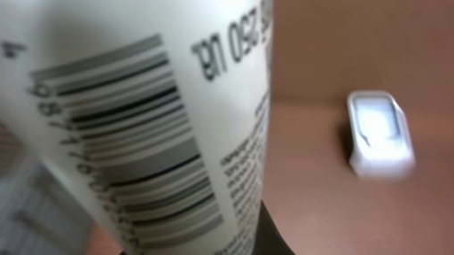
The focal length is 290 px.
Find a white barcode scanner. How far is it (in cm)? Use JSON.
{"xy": [382, 158], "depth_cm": 51.7}
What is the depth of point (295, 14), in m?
0.511
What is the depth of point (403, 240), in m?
0.458
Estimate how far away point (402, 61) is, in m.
0.554
